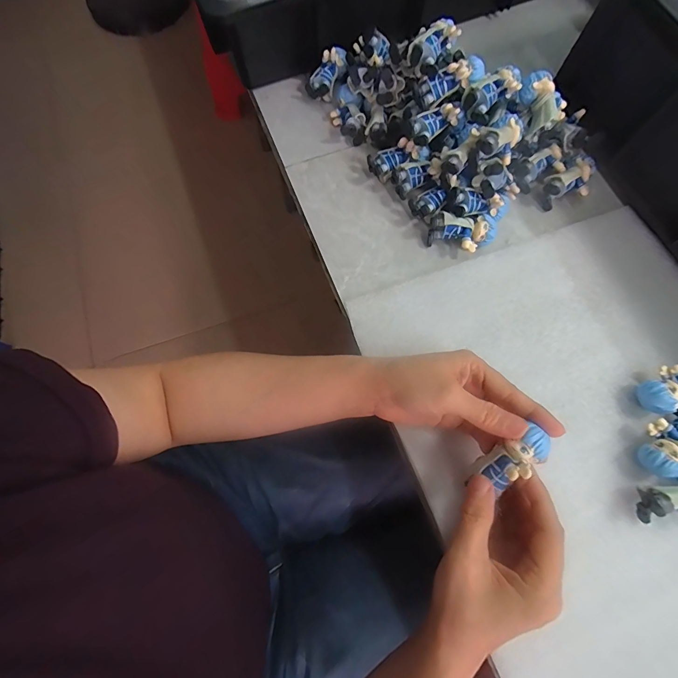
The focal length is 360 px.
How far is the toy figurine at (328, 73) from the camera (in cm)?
39.2
